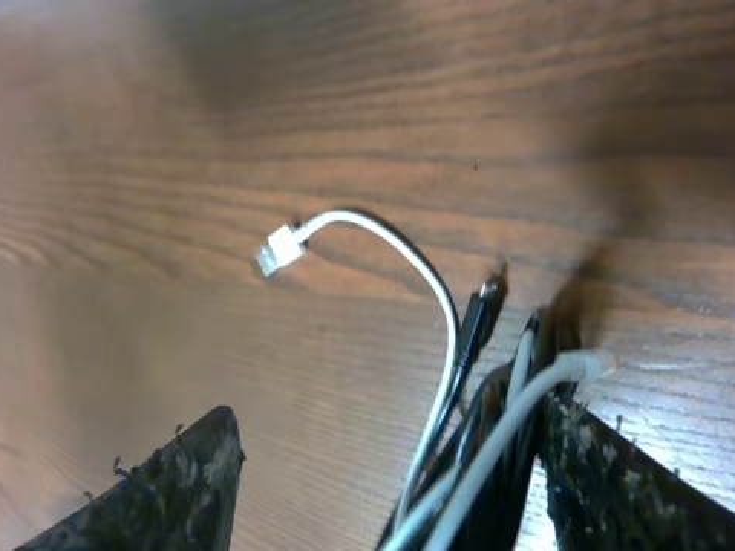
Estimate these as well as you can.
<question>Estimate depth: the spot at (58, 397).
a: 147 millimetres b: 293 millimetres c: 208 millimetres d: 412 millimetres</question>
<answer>d: 412 millimetres</answer>
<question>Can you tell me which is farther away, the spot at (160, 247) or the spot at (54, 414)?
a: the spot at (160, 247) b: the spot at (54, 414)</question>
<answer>b: the spot at (54, 414)</answer>
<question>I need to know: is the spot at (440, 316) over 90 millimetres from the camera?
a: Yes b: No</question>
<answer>a: Yes</answer>
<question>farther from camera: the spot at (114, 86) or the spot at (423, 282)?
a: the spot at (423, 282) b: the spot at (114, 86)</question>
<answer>b: the spot at (114, 86)</answer>
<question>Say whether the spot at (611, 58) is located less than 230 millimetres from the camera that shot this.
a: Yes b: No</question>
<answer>a: Yes</answer>
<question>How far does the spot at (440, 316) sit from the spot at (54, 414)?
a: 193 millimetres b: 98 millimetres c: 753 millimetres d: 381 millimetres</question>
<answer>d: 381 millimetres</answer>
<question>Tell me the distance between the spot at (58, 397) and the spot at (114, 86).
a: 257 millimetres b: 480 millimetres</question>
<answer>a: 257 millimetres</answer>
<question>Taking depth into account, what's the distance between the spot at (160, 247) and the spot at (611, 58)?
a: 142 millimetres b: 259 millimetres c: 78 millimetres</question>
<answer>b: 259 millimetres</answer>
